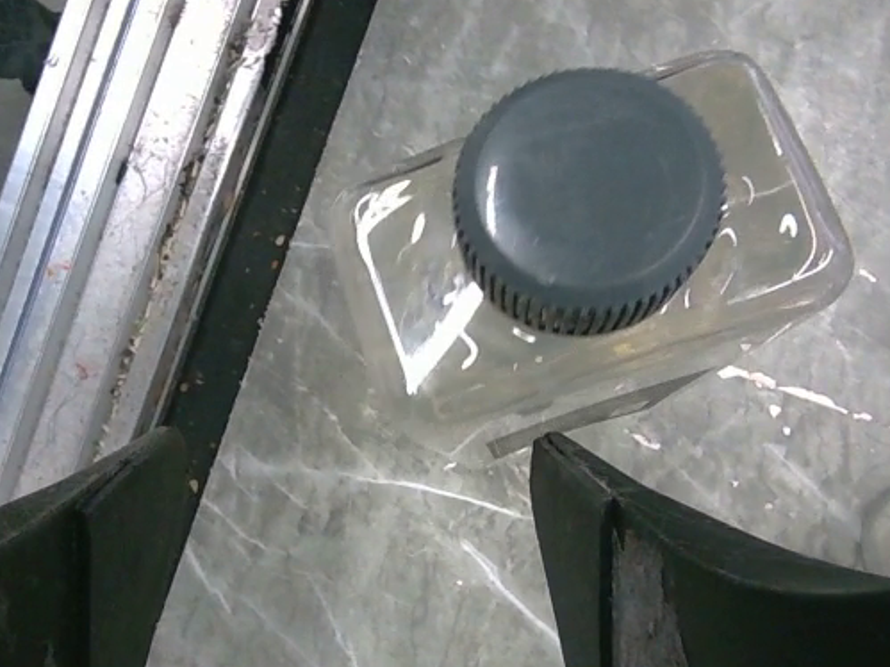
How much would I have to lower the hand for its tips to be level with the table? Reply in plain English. I'd estimate 12.5 centimeters.
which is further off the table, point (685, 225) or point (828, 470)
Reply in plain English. It's point (685, 225).
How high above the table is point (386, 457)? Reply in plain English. It's 0.0 centimeters up.
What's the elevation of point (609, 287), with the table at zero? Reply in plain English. It's 18.2 centimeters up.
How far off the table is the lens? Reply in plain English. The camera is at 27.3 centimeters.
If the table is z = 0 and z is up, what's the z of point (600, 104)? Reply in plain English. Its height is 17.9 centimeters.
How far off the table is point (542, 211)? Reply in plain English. It's 18.0 centimeters up.
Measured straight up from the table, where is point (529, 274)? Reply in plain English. It's 18.1 centimeters up.
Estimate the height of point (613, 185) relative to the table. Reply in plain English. It's 18.1 centimeters up.
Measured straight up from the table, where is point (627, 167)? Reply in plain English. Its height is 18.1 centimeters.
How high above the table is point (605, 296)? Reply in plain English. It's 18.1 centimeters up.
